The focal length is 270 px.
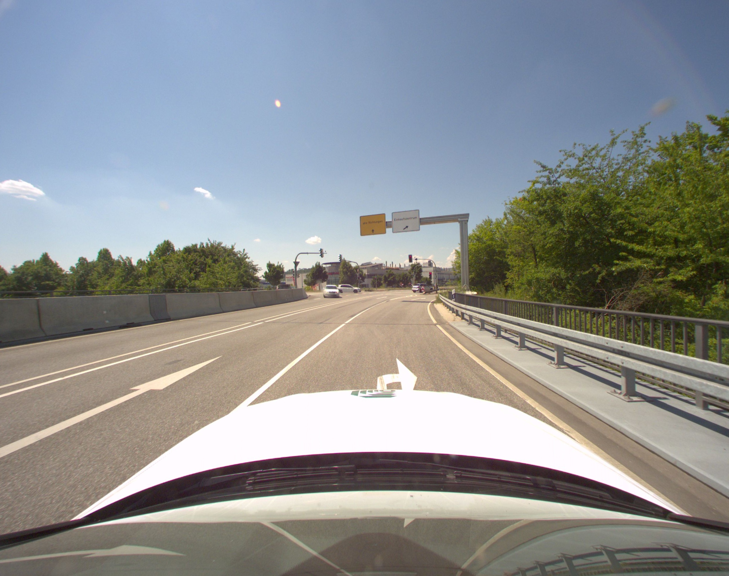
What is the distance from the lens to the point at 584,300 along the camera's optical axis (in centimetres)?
1403

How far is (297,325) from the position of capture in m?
10.9

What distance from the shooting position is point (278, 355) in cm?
608

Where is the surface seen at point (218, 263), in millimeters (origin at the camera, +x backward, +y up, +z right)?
(-28889, 2345, -16028)

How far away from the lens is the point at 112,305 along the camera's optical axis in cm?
1006

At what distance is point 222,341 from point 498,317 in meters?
7.53

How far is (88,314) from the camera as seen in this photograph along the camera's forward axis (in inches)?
364

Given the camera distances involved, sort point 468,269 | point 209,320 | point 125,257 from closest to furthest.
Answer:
point 209,320
point 468,269
point 125,257

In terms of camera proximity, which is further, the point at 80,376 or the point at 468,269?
the point at 468,269

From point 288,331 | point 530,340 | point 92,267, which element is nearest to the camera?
point 530,340

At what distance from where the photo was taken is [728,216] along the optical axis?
9724 millimetres

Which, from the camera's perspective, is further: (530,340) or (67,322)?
(67,322)

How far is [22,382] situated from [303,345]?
4688mm

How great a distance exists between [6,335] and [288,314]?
924cm

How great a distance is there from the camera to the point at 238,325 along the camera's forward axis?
36.4 ft

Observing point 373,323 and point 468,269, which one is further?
point 468,269

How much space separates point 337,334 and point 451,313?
24.5ft

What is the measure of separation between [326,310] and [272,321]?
5.07m

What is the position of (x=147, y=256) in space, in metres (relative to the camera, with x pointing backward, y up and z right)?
(-38.77, 4.17, -31.61)

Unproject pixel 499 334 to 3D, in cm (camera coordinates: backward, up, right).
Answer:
(-743, -129, 355)

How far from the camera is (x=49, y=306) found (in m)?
8.24

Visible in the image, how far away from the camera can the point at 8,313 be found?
7.36 metres

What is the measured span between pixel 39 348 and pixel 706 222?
2123 centimetres
